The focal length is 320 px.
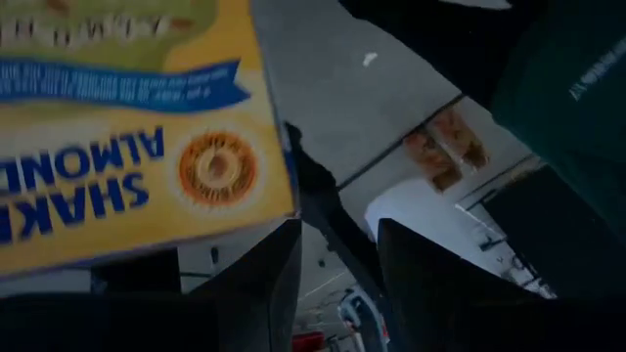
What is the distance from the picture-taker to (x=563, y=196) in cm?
245.1

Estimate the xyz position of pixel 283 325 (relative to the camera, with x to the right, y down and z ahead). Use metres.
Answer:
(-0.007, 0.034, 0.073)

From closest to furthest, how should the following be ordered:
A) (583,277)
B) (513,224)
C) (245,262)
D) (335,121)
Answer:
(245,262), (335,121), (583,277), (513,224)

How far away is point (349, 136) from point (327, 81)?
490 mm

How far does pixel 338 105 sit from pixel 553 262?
219.2 cm

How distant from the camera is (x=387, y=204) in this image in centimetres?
267.5

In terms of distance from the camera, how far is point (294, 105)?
1608mm

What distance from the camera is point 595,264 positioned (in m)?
2.27

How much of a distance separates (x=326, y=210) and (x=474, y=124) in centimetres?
177.4

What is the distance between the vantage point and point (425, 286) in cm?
7.0

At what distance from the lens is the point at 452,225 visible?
2835mm

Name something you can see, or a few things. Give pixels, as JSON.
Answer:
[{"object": "yellow cereal box", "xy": [128, 128]}]

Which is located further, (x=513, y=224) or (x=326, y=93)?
(x=513, y=224)

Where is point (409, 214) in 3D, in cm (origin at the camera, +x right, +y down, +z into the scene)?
(80.0, 30.0, 268.3)

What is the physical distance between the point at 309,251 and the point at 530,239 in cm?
198.1

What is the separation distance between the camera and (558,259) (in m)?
2.44

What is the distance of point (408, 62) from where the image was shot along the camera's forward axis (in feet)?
5.02

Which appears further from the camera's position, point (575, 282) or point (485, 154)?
point (575, 282)
